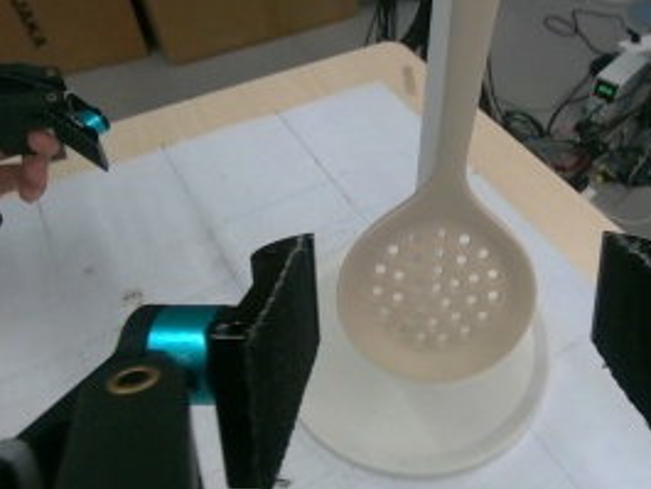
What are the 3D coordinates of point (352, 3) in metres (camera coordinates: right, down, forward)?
(0.106, -0.894, 1.995)

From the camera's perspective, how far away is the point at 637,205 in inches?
53.31

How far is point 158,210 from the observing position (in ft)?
1.719

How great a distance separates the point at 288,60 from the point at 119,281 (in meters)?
1.550

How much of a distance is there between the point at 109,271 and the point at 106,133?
0.218m

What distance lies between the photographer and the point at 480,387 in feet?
1.189

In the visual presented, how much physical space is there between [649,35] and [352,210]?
1927 millimetres

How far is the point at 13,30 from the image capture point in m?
1.712

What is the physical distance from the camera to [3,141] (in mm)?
346

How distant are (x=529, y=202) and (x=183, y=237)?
12.95 inches

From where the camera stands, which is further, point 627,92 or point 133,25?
point 133,25

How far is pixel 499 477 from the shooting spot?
0.335 meters

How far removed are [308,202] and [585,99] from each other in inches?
58.85

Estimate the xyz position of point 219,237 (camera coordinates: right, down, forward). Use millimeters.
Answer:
(-92, -6, 497)

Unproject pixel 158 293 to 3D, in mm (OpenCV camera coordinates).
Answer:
(-134, 40, 459)

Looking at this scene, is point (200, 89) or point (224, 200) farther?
point (200, 89)

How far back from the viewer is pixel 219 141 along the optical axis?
1.922ft

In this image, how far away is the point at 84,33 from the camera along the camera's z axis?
1794 mm

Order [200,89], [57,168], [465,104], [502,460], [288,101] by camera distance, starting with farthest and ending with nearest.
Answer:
[200,89] > [288,101] > [57,168] > [502,460] > [465,104]

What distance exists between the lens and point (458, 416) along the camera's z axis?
35.1cm

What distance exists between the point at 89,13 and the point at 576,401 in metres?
1.856

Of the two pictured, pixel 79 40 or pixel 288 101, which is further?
pixel 79 40

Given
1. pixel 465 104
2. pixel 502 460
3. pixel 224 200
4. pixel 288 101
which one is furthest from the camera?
pixel 288 101
